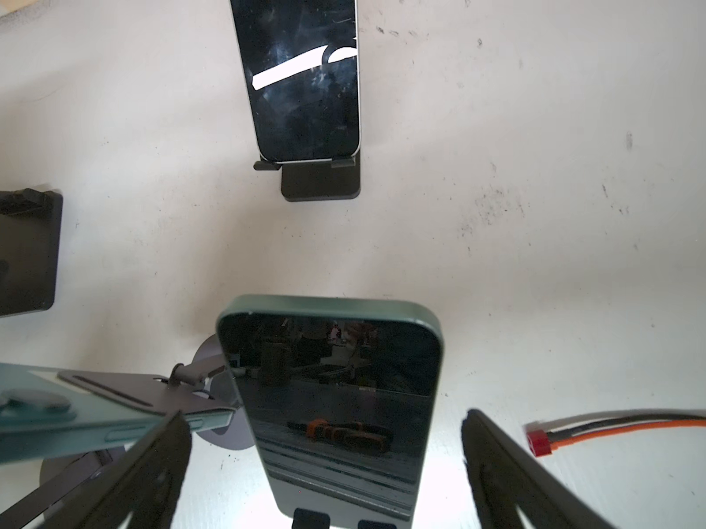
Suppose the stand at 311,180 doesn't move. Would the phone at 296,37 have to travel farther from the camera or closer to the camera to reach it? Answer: Farther.
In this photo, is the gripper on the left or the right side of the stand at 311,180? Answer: Right.
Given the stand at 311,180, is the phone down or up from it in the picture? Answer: Up.
